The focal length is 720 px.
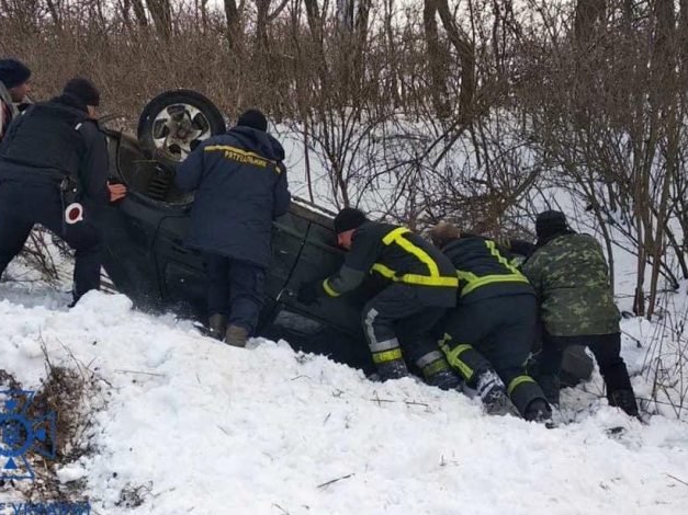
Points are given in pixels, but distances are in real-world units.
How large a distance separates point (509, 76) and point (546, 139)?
1420 millimetres

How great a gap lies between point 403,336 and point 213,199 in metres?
1.56

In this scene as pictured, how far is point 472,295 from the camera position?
185 inches

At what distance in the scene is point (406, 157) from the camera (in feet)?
28.5

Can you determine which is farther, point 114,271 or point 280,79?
point 280,79

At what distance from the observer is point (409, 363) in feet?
16.0

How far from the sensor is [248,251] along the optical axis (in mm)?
4558

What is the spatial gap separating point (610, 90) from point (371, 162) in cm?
310

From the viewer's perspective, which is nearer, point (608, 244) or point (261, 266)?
point (261, 266)

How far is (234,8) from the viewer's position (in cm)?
1024

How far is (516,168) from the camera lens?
305 inches

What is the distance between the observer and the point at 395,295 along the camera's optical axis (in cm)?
465

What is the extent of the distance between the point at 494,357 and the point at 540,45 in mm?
4216

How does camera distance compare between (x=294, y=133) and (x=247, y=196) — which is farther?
(x=294, y=133)

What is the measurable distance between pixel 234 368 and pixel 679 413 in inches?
116

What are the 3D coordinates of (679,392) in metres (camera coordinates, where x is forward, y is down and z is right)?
(4.98, 0.94, 2.33)

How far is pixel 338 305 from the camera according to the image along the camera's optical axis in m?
4.88

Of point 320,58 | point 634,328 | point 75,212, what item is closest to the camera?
point 75,212

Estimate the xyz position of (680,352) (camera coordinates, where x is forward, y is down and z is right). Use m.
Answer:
(5.23, 0.69, 2.46)

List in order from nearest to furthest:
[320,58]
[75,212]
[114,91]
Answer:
1. [75,212]
2. [320,58]
3. [114,91]

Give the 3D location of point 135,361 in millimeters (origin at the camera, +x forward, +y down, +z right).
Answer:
(3738, 538, -1082)

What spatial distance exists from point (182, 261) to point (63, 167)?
3.17ft

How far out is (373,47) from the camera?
822 cm
